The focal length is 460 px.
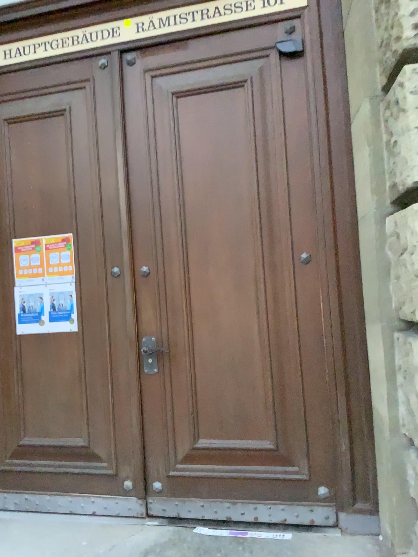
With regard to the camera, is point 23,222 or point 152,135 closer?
point 152,135

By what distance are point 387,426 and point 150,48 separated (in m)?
2.44

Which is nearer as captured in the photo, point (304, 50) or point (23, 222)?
point (304, 50)

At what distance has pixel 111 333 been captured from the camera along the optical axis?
2.80 metres

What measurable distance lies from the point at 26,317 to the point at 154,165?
125 cm

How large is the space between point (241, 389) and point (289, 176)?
1227mm

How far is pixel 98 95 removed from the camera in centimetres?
284

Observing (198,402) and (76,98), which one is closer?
(198,402)

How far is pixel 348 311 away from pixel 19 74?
8.23 feet

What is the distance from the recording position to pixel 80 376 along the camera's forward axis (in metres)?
2.84

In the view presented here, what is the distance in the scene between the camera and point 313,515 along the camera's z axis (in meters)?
2.48

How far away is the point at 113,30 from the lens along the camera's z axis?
2.81 m

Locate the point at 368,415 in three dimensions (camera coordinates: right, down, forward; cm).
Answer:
(85, 76, 245)

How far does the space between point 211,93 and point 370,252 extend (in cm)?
133

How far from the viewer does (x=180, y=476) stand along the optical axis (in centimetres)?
268

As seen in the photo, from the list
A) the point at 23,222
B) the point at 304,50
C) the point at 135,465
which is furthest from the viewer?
the point at 23,222

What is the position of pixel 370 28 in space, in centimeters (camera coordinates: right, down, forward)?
(72, -108, 205)

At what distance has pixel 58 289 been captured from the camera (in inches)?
114

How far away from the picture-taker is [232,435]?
2623mm

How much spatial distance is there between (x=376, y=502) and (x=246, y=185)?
1813mm

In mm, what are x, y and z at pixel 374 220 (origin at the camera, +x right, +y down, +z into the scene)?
(750, -237, 2084)

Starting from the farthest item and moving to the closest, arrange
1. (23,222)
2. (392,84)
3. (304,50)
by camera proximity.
1. (23,222)
2. (304,50)
3. (392,84)

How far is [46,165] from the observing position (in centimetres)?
293
